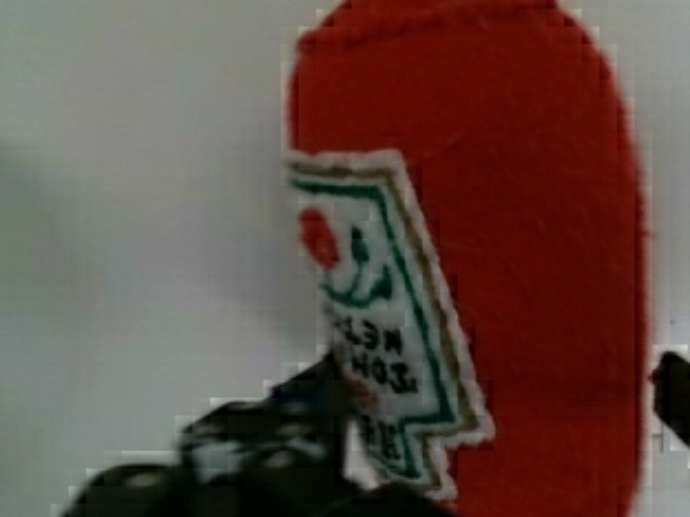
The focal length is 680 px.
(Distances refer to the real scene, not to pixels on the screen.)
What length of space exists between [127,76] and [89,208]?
34 millimetres

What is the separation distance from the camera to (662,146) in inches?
6.90

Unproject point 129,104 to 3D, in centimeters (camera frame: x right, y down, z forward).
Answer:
(-5.3, -3.8, 17.1)

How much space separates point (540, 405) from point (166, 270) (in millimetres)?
95

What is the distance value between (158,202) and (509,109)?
95 millimetres

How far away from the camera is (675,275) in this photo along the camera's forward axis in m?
0.179

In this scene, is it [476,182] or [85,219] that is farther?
[85,219]

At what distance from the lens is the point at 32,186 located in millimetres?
170

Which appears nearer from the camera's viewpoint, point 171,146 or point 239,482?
point 239,482

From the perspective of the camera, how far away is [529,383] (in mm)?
132

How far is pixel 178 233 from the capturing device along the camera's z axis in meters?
0.173

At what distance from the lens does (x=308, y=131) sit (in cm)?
12.8

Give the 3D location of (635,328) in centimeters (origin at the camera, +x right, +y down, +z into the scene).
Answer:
(5.4, 1.3, 12.5)

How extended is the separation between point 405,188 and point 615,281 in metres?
0.042

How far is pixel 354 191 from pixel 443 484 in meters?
0.067

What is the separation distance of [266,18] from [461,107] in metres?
0.076

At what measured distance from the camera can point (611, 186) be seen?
0.117 metres

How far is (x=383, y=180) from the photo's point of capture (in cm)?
12.3

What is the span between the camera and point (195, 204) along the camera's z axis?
0.567ft

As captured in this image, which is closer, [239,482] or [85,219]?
[239,482]

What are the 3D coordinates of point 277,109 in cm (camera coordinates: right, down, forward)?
(-1.7, -3.8, 17.3)
